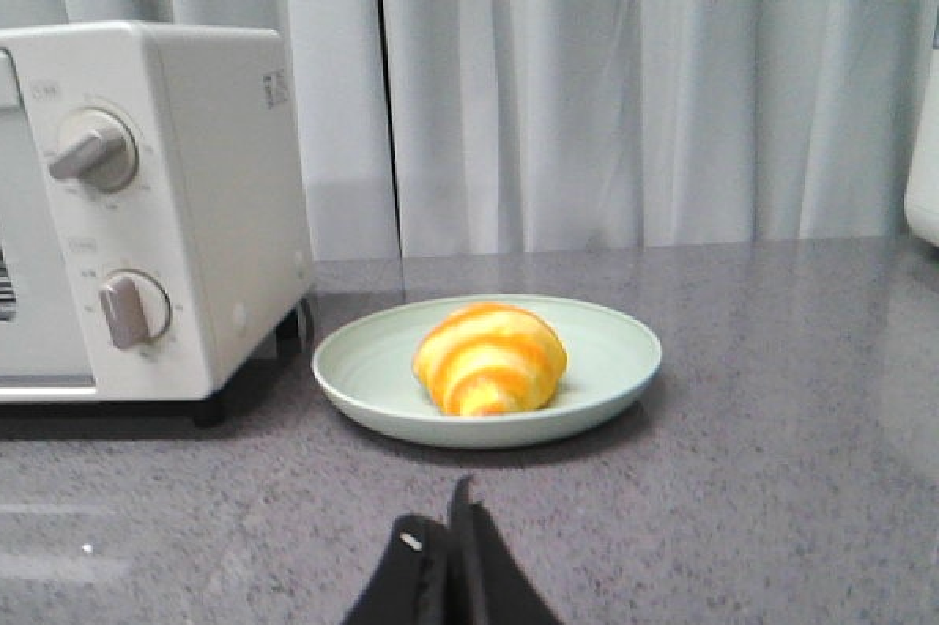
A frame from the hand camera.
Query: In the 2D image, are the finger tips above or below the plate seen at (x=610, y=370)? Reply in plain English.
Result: In the 2D image, the finger tips are below the plate seen at (x=610, y=370).
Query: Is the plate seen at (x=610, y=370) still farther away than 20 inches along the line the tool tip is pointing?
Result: No
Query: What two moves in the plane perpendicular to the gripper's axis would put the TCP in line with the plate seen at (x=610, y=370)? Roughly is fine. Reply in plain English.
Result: The in-plane displacement from the gripper axis to the plate seen at (x=610, y=370) amounts to 4 inches to the right and 4 inches down.
